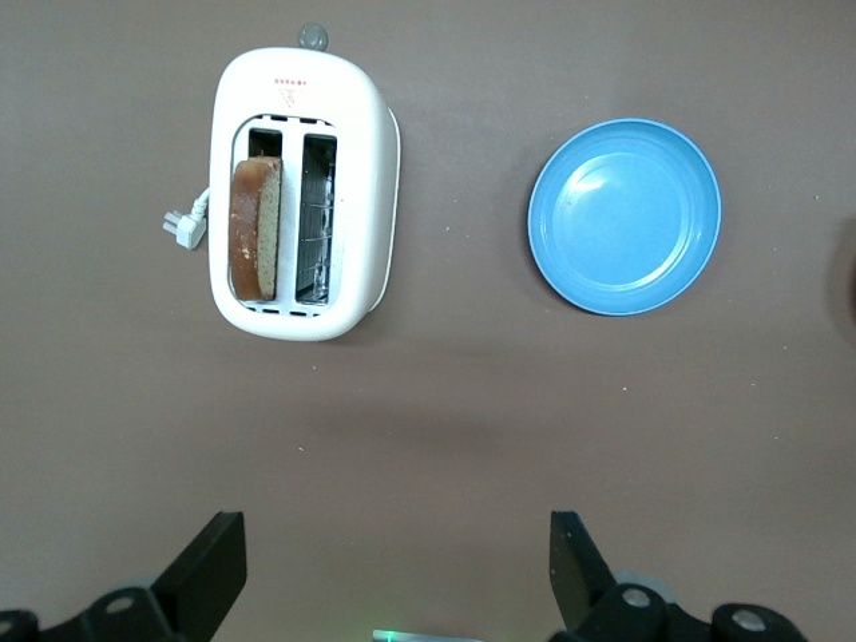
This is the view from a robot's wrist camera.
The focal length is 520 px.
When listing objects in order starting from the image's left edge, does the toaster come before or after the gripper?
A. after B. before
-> B. before
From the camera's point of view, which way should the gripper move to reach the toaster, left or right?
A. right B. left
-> B. left
